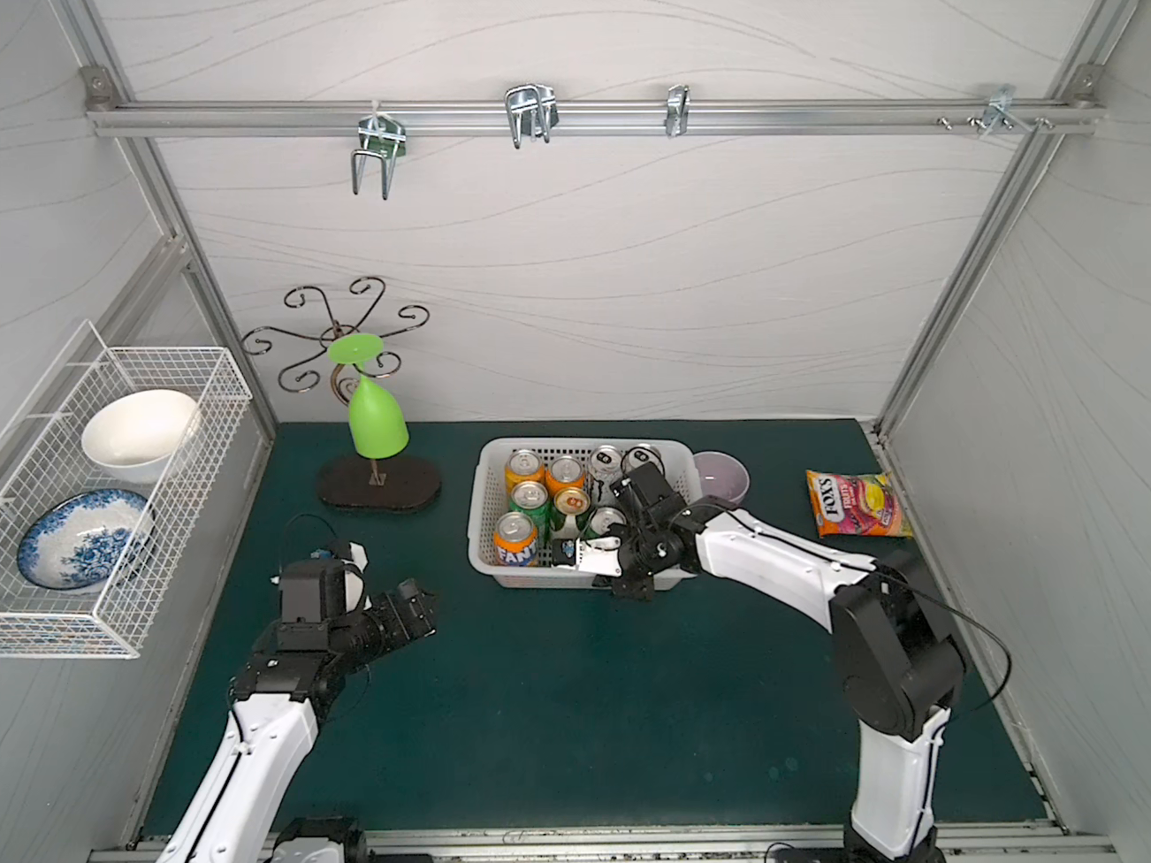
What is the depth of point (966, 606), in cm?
105.7
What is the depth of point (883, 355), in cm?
116.4
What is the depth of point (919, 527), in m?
1.161
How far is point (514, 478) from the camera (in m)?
1.028
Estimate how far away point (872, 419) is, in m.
1.293
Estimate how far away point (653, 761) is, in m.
0.830
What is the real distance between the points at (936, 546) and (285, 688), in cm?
107.3
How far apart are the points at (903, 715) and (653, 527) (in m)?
0.323
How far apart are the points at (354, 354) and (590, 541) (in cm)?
41.1
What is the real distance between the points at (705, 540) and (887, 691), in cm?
22.2
